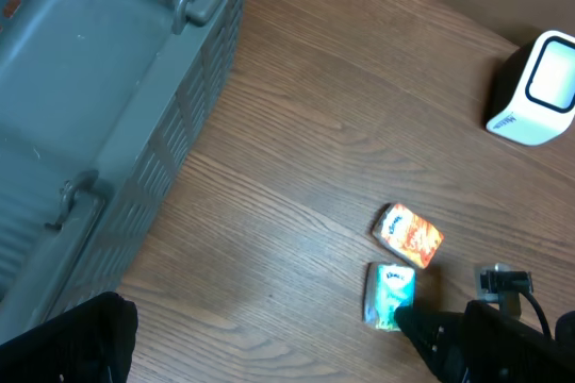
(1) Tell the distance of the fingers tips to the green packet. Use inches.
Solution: 13.5 in.
